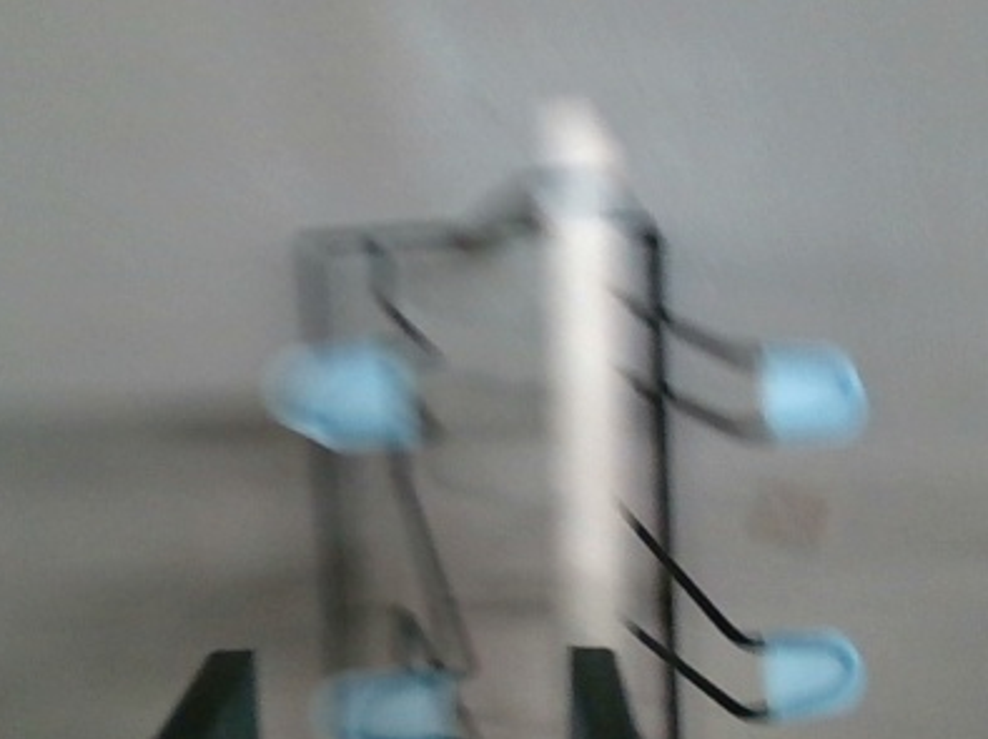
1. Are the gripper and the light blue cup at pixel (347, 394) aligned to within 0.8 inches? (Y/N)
N
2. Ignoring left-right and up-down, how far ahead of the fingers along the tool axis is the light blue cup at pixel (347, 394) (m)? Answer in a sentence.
For the fingertips to be even with the light blue cup at pixel (347, 394), the arm must advance 0.184 metres.
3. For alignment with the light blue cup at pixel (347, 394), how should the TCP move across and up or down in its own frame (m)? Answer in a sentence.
In the end effector's frame, pointing the fingers straight at the light blue cup at pixel (347, 394) calls for a shift of 0.035 metres left and 0.023 metres up.
